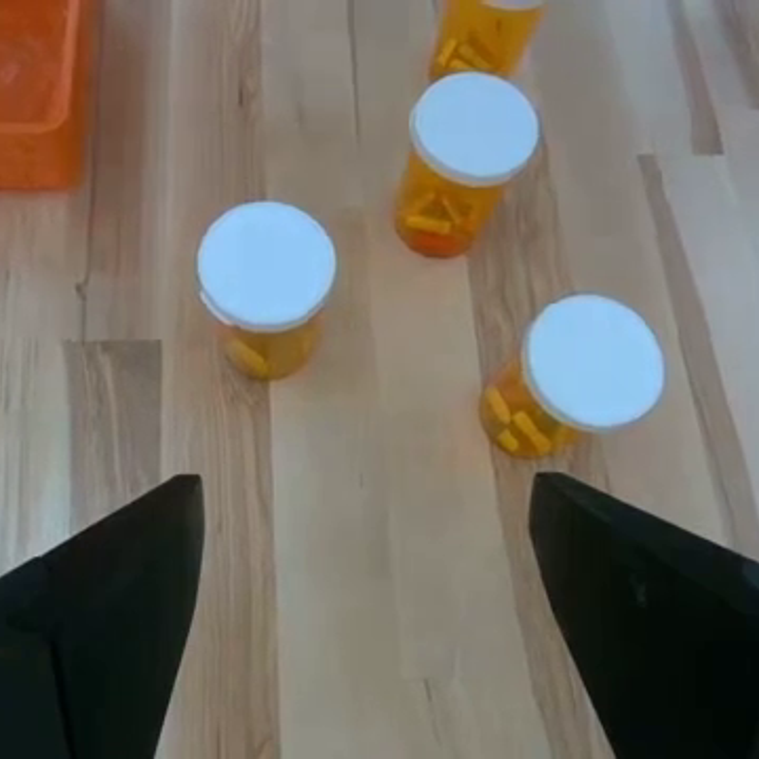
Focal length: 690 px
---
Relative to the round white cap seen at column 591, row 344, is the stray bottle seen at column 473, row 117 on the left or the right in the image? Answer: Left.
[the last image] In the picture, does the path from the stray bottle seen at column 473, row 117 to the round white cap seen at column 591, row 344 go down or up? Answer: Down.
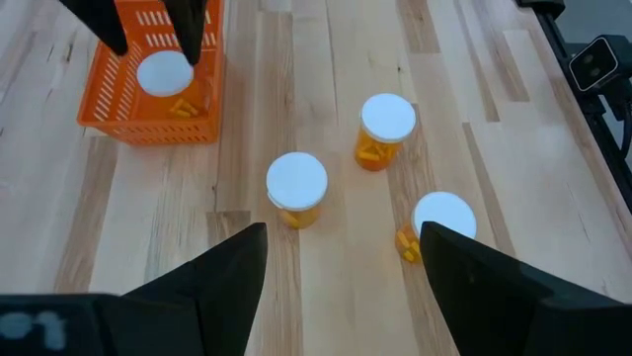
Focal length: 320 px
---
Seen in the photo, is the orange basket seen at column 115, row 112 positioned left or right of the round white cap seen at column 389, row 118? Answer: Left.
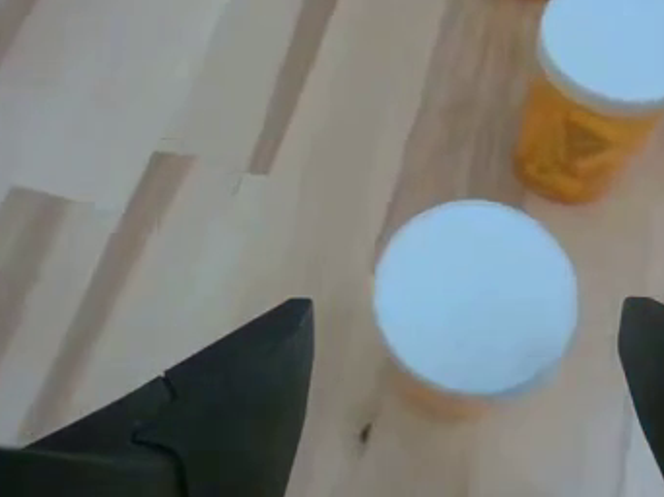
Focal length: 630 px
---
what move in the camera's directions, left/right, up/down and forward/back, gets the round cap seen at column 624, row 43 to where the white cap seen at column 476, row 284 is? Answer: Left by 4.3 cm, then down by 6.1 cm, then back by 3.1 cm.
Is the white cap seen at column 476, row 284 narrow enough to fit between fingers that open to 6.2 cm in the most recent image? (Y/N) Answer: Y.
